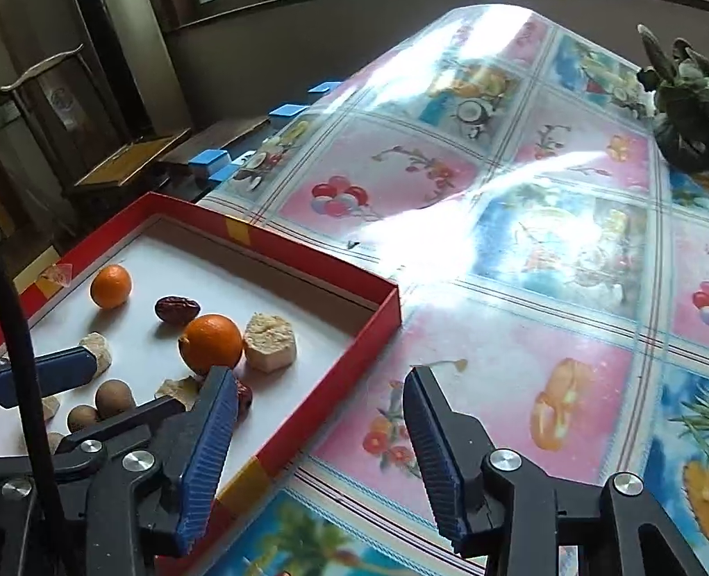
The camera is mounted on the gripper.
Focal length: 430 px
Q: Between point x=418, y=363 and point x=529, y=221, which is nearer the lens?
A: point x=418, y=363
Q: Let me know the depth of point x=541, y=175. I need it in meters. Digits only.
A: 0.332
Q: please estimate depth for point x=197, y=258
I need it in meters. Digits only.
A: 0.312
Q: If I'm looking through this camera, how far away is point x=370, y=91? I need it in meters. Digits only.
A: 0.404
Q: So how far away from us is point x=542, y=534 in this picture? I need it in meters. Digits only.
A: 0.058
